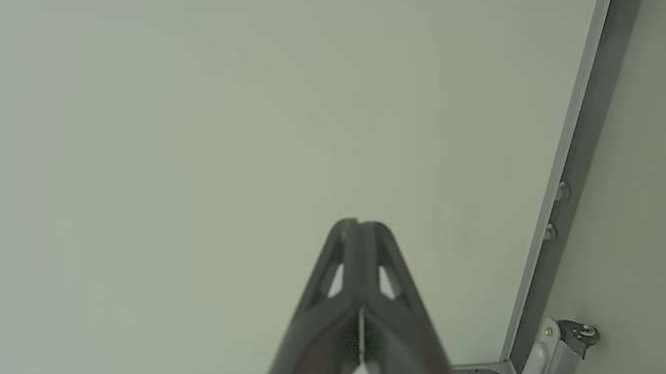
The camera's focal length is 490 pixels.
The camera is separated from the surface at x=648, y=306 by 673 mm.
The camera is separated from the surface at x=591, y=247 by 804 mm.
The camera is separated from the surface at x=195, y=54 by 650 mm.
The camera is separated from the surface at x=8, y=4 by 597 mm.
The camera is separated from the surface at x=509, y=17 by 655 mm.
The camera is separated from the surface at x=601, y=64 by 772 mm.
